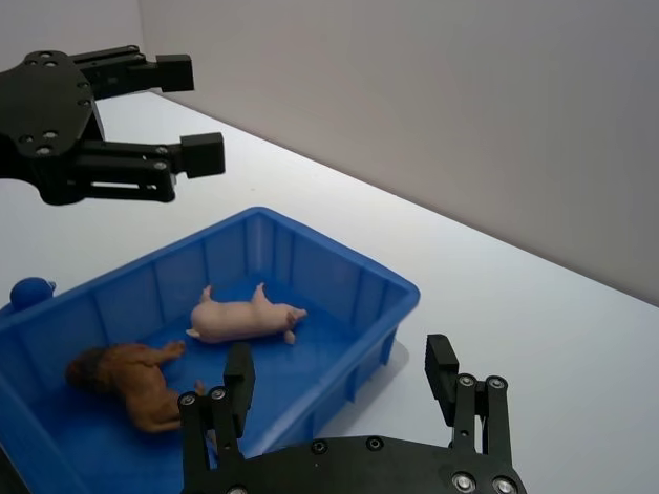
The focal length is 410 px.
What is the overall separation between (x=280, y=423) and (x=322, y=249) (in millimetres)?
166

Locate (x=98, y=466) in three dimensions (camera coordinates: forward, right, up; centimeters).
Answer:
(25.1, -14.2, -13.5)

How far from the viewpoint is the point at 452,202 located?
1.849 ft

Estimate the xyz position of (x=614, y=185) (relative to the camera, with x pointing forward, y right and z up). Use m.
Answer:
(0.442, 0.307, 0.067)

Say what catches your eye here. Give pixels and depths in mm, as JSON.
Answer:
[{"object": "lion", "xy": [131, 376], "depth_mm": 266}, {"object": "box", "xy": [340, 262], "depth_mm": 348}, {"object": "pig", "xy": [245, 317], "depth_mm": 334}]

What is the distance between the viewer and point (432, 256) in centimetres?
48.3

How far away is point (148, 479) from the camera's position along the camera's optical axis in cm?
24.8

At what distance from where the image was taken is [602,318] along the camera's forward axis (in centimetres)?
42.2

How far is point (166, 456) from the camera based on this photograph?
10.22 inches

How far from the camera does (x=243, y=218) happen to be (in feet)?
1.228

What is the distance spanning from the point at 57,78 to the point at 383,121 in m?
0.446

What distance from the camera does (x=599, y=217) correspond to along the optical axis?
46.3 cm

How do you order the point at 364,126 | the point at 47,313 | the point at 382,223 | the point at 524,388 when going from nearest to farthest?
the point at 47,313 < the point at 524,388 < the point at 382,223 < the point at 364,126

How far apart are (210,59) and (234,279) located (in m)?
0.510

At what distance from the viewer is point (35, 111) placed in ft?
0.563

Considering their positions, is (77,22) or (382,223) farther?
(77,22)

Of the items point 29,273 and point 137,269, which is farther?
point 29,273

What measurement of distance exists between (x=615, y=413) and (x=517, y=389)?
77mm
